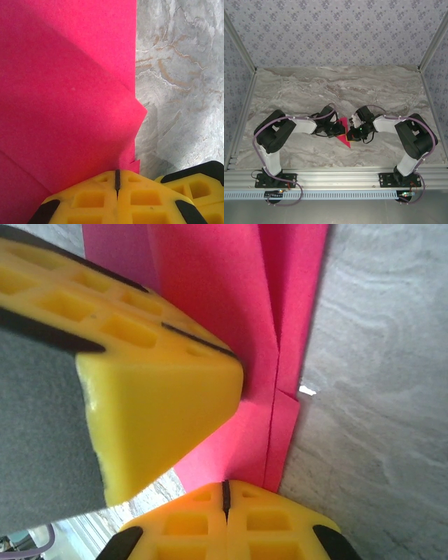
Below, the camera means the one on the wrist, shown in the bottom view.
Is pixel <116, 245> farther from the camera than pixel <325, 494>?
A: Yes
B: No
A
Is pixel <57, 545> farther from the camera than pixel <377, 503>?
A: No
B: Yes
B
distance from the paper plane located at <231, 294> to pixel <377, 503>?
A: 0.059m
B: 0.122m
A
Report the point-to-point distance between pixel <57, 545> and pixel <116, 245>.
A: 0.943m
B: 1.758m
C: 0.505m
C
